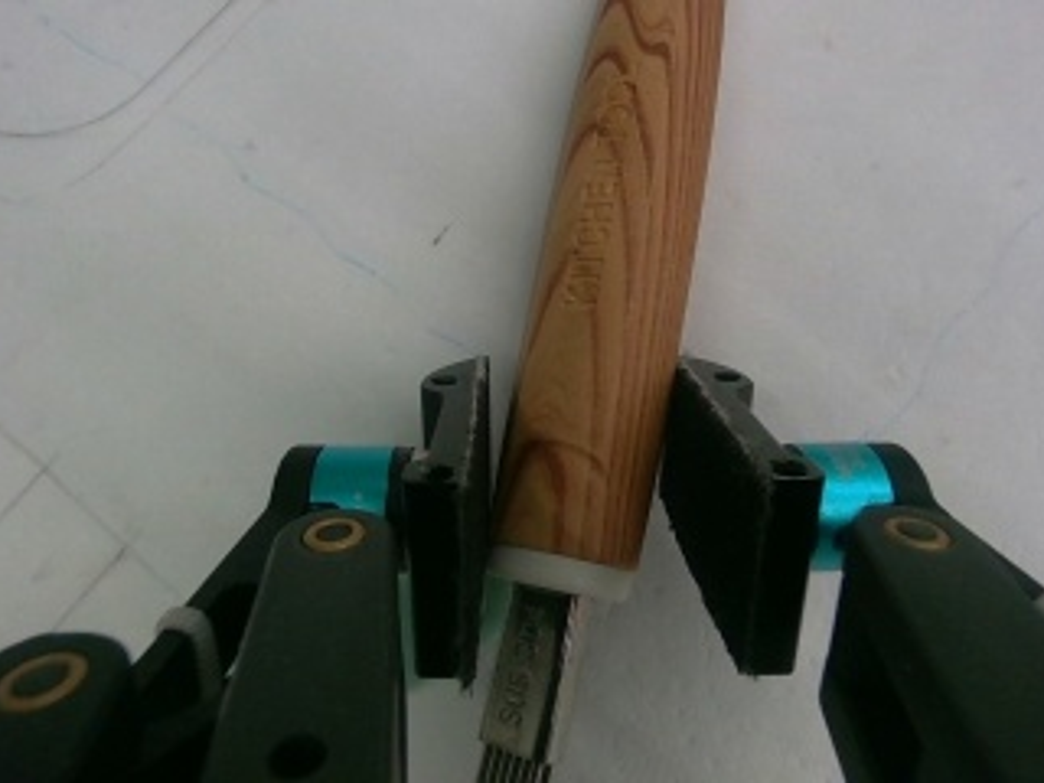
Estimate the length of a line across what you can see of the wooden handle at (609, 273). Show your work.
Physical size: about 2.1 cm
Edge pixels: (538, 261), (686, 287)
Apparent size = sqrt((686 - 538)^2 + (287 - 261)^2) = 150 px
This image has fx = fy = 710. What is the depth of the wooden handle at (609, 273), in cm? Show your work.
Depth = focal length * physical size / apparent size = 710 * 2.1 / 150 = 9.9 cm
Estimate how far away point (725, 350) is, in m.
0.114
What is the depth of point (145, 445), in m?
0.116
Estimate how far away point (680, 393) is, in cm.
8.7
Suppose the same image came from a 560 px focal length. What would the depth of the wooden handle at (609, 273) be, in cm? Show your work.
Depth = focal length * physical size / apparent size = 560 * 2.1 / 150 = 7.8 cm
